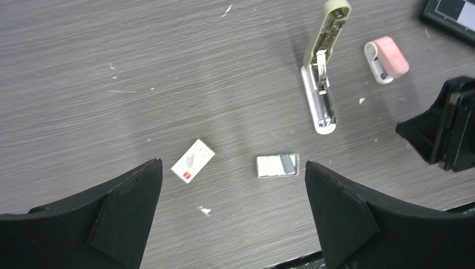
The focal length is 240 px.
How long is the small open white tray physically?
A. 0.061m
B. 0.102m
A.
depth of the small open white tray
A. 0.339m
B. 0.203m
C. 0.121m
A.
Tell me the distance between the white-and-red card-like box at column 192, row 160 and the metal channel at column 319, row 103.
A. 0.404m
B. 0.858m
C. 0.089m
D. 0.190m
D.
From the camera, how far is the metal channel?
A. 1.426m
B. 0.692m
C. 0.163m
D. 0.336m
D.
How wide is the small open white tray, so I know how far to open the claw?
A. 0.064m
B. 0.030m
C. 0.138m
D. 0.297m
B.
depth from camera for the white-and-red card-like box
A. 0.155m
B. 1.419m
C. 0.679m
D. 0.325m
D.
